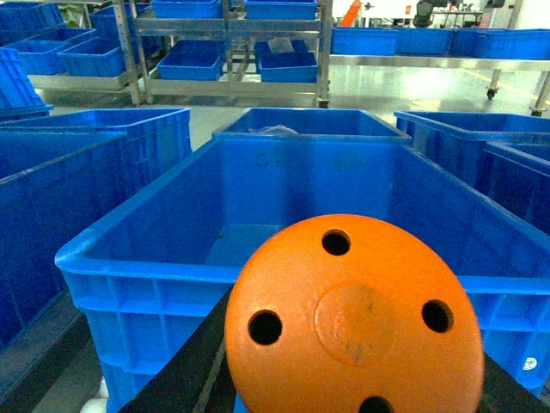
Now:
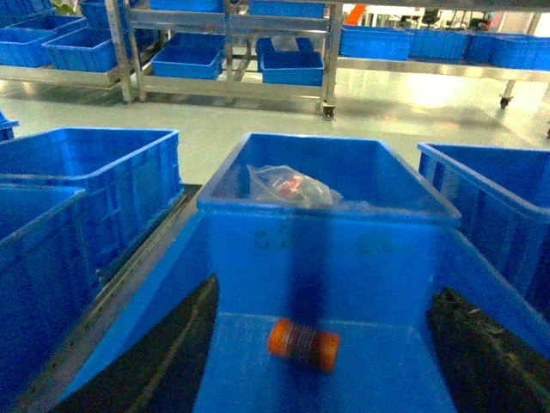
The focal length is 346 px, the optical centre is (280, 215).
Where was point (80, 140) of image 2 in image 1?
[106, 119]
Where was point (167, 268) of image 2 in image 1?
[196, 158]
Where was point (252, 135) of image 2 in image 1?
[252, 109]
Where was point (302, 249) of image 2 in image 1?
[292, 166]
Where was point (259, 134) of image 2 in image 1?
[259, 108]
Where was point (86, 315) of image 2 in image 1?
hidden
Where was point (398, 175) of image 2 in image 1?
[373, 129]
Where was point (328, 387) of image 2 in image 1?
hidden
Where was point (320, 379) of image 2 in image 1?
hidden
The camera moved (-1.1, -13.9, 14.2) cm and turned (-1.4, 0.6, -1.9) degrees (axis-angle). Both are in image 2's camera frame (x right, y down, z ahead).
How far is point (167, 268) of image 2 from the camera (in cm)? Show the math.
In image 1: (196, 158)
Lens distortion: small
Corrected for the turn = (196, 158) rotated by (1.4, -0.6, 1.9) degrees = (194, 146)
Shift in y = 146 − 268 = -122 px
Pixels from centre = 146 − 215 = -69 px
Depth = (focal length × move down − pixels from centre × move ahead) ÷ shift = (346 × (-13.9) − (-69) × 14.2) ÷ (-122) = (-4809.4 − (-979.8)) ÷ (-122) = -3829.6 ÷ (-122) = 31.4 cm
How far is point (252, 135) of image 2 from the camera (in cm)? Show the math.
In image 1: (252, 109)
Lens distortion: small
Corrected for the turn = (252, 109) rotated by (1.4, -0.6, 1.9) degrees = (252, 99)
Shift in y = 99 − 135 = -36 px
Pixels from centre = 99 − 215 = -116 px
Depth = (focal length × move down − pixels from centre × move ahead) ÷ shift = (346 × (-13.9) − (-116) × 14.2) ÷ (-36) = (-4809.4 − (-1647.2)) ÷ (-36) = -3162.2 ÷ (-36) = 87.8 cm
